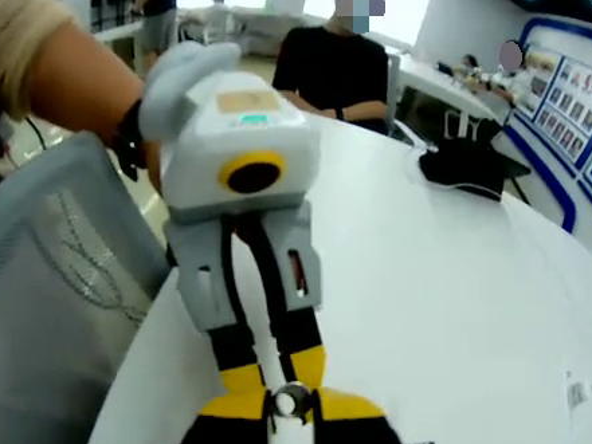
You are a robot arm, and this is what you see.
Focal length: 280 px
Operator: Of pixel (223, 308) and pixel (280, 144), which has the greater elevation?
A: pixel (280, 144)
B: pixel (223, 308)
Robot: A
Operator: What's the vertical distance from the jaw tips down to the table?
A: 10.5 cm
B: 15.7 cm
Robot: A
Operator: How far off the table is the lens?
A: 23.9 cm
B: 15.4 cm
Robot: A
